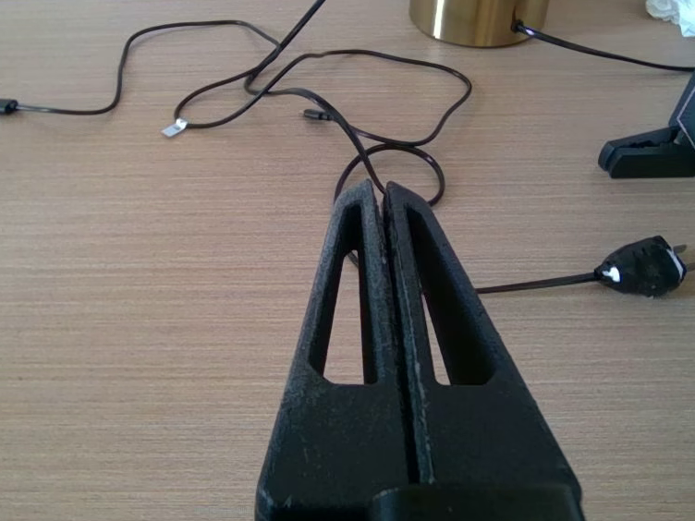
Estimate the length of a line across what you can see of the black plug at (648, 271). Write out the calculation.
Physical size ~ 3.2 cm
Endpoints: (634, 243), (660, 296)
Apparent size = sqrt((660 - 634)**2 + (296 - 243)**2) = 59 px
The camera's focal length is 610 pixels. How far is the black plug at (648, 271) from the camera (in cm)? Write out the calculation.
Distance = focal length * physical size / apparent size = 610 * 3.2 / 59 = 33.1 cm
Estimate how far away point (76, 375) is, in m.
0.31
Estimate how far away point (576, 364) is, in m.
0.31
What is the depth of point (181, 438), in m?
0.28
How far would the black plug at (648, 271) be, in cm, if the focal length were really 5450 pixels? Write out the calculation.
Distance = focal length * physical size / apparent size = 5450 * 3.2 / 59 = 295.6 cm
